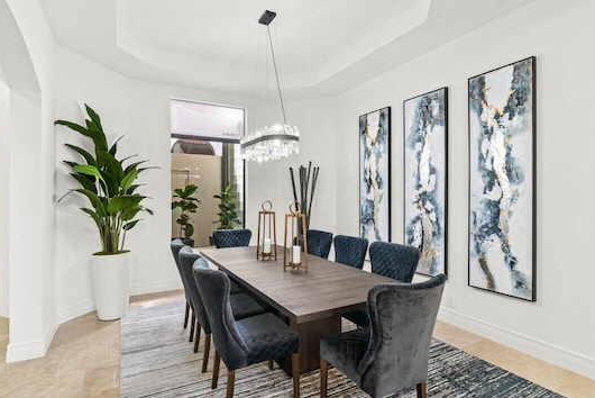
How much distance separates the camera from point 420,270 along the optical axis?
12.5ft

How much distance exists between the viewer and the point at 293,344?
2090 mm

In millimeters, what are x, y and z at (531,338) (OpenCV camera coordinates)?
(1980, 1187, 2863)

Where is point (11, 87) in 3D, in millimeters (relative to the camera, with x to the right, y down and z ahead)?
(-2356, -920, 2632)

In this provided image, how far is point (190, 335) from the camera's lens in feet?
9.87

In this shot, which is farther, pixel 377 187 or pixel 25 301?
pixel 377 187

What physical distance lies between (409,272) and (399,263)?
109 millimetres

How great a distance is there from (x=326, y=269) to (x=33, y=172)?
8.62 feet

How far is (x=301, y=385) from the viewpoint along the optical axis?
7.54ft

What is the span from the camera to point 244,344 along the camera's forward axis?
1921mm

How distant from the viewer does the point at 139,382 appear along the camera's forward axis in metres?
2.31

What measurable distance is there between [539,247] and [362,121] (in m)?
2.64

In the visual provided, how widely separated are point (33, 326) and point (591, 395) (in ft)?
13.9

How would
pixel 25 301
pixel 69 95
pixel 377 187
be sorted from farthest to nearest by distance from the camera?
pixel 377 187 > pixel 69 95 > pixel 25 301

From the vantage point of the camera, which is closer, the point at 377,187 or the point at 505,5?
the point at 505,5

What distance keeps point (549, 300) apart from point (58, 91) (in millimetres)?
5030

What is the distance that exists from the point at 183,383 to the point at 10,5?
2.74 metres

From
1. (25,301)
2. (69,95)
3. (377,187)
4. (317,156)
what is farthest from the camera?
(317,156)

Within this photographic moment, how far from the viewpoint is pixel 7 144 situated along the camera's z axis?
370cm

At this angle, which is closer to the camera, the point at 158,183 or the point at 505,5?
the point at 505,5

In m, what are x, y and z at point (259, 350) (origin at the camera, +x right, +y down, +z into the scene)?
(-0.23, 0.92, 1.98)

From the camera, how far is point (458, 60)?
3.47m

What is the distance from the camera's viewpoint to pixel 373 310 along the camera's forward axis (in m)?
1.59
